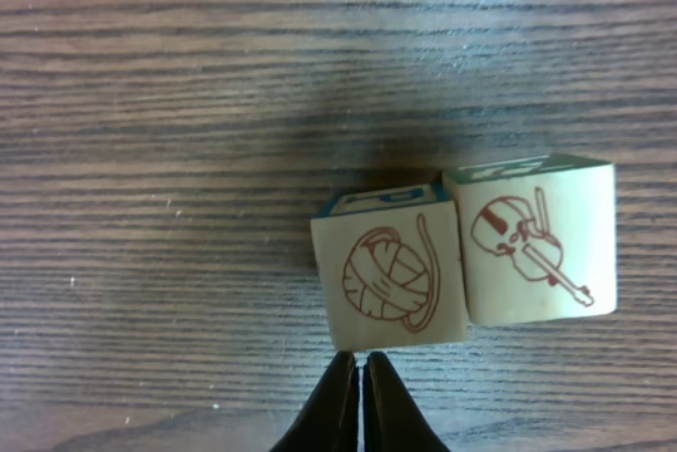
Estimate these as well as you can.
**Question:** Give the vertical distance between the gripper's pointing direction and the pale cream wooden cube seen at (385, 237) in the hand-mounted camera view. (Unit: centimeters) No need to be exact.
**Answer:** 4 centimeters up

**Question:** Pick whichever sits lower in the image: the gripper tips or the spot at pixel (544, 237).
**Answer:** the gripper tips

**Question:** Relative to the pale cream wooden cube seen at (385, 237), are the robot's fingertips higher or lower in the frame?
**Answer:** lower

